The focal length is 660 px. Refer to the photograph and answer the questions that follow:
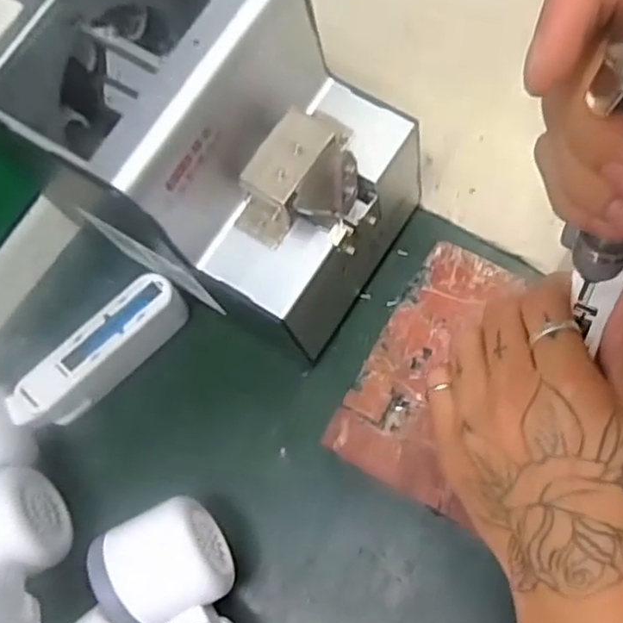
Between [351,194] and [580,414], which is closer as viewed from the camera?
[580,414]

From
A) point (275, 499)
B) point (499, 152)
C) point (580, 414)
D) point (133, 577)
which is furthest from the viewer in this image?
point (499, 152)

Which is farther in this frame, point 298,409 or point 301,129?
point 298,409

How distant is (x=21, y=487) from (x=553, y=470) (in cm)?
28.0

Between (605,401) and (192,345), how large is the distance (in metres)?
0.25

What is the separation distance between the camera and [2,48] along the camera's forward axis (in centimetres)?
31.7

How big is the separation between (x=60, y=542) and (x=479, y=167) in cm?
32.5

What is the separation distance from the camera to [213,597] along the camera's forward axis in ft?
1.07

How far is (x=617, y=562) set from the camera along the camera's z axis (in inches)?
9.39

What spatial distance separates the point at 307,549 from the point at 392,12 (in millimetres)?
356

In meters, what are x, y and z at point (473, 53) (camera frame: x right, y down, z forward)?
(0.111, -0.166, 0.454)

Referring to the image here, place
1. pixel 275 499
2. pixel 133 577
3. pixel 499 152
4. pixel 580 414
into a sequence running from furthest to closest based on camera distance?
pixel 499 152
pixel 275 499
pixel 133 577
pixel 580 414

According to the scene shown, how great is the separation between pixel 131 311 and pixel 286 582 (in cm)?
17.5

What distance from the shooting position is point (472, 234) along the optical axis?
0.40 meters

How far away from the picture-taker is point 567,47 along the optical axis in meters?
0.18

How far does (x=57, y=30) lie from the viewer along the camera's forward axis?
0.33 metres

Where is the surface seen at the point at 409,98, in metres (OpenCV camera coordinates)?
(0.067, -0.133, 0.446)

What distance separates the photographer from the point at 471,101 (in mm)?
435

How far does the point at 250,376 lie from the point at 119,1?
0.20m

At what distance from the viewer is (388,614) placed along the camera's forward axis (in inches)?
13.21

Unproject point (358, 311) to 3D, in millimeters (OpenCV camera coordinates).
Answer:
(31, 2, 399)

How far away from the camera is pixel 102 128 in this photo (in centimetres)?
37.4

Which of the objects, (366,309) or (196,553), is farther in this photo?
(366,309)
